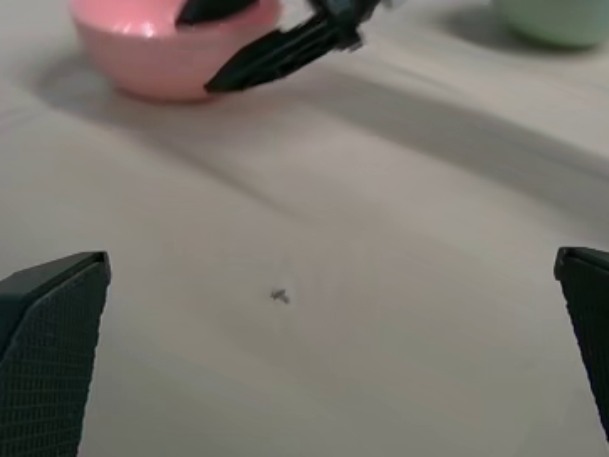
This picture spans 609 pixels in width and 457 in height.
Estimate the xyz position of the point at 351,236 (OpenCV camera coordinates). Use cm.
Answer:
(2.2, 0.3, 31.2)

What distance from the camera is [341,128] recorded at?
1.284 ft

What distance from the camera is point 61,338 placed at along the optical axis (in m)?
0.080

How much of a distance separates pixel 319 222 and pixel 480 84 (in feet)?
0.660

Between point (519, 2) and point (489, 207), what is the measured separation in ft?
0.732

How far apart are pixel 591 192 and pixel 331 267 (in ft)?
0.521

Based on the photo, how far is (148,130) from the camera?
37.8 centimetres

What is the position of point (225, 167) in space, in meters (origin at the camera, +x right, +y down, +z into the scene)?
(-0.042, -0.033, 0.352)

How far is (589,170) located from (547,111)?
70mm

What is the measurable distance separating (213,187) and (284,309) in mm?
94

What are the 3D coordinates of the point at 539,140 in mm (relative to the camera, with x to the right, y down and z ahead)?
(139, -53, 397)

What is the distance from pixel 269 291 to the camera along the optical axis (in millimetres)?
278

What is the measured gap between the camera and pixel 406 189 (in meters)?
0.346

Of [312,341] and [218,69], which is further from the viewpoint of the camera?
[218,69]

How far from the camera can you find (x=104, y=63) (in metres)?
0.377

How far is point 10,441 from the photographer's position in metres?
0.066

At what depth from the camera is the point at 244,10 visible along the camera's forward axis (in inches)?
14.86

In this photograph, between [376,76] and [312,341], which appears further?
[376,76]

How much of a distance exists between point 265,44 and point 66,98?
0.141m

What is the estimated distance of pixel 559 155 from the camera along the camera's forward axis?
0.384m
